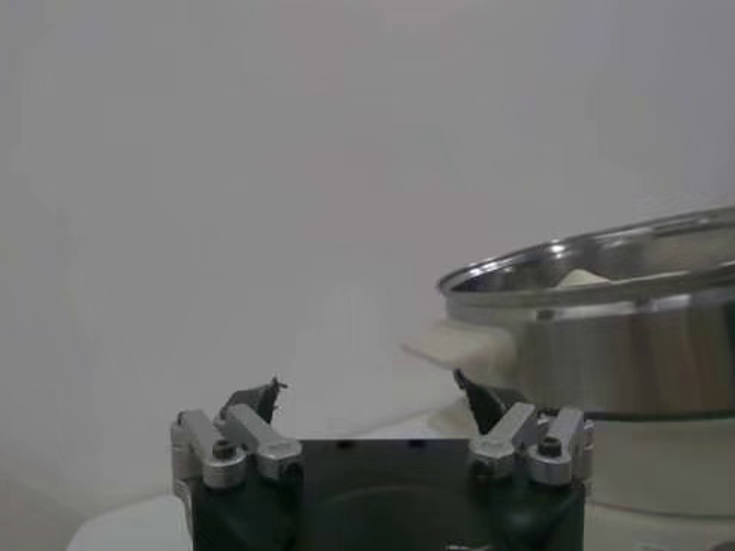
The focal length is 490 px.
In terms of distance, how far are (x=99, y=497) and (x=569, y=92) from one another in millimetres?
870

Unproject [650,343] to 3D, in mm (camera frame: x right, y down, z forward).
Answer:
(139, 34, 247)

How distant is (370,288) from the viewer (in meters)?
0.692

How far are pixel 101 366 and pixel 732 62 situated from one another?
1.037 metres

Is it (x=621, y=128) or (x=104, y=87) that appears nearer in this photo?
(x=104, y=87)

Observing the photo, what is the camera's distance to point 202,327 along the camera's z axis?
0.646m

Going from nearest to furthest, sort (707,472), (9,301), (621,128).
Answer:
(707,472) → (9,301) → (621,128)

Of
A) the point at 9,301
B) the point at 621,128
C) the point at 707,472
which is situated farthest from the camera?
the point at 621,128

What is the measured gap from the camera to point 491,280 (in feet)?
1.488

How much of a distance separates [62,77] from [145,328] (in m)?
0.328

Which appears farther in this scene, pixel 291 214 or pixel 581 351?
pixel 291 214

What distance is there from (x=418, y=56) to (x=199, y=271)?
0.420 metres

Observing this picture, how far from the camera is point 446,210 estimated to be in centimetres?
70.9

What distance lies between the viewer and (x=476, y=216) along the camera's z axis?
719 millimetres

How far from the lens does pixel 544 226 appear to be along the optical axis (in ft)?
2.433

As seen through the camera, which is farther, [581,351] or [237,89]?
[237,89]

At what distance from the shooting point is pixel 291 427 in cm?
68.1

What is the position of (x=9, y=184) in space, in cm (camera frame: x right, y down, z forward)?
(-44.0, -11.1, 58.2)

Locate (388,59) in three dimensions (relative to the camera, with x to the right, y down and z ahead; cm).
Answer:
(2.8, -29.6, 67.7)

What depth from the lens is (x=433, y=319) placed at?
71.6 cm

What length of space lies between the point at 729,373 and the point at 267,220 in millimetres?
531

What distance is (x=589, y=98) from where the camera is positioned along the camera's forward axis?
0.744 metres

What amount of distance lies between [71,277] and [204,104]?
27.9cm
